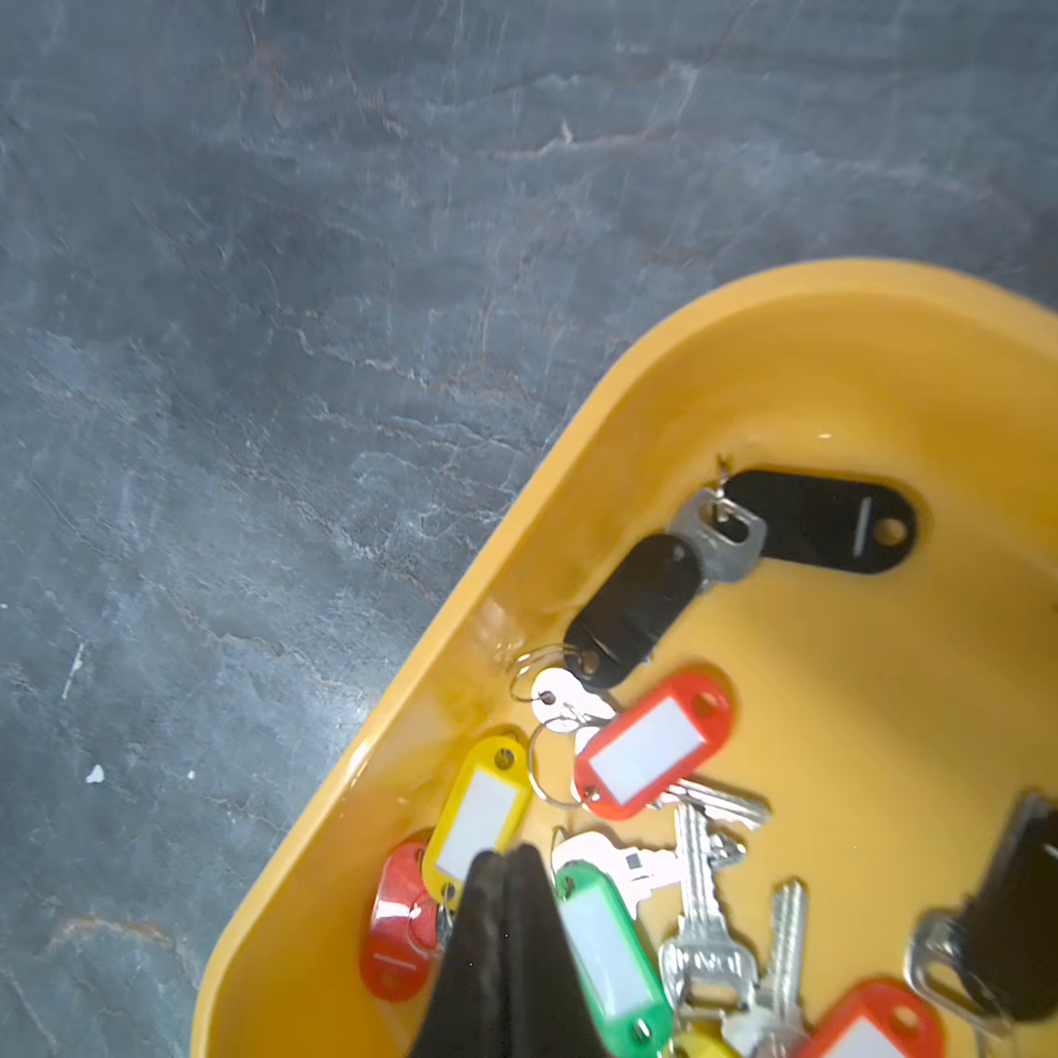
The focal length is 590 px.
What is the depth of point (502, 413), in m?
0.20
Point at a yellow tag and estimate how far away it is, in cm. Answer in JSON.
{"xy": [483, 809], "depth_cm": 18.0}
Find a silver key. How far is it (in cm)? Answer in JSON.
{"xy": [701, 957], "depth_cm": 15.9}
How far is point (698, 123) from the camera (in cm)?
18.2
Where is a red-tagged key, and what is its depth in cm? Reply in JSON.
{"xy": [666, 736], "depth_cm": 16.6}
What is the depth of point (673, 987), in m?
0.16
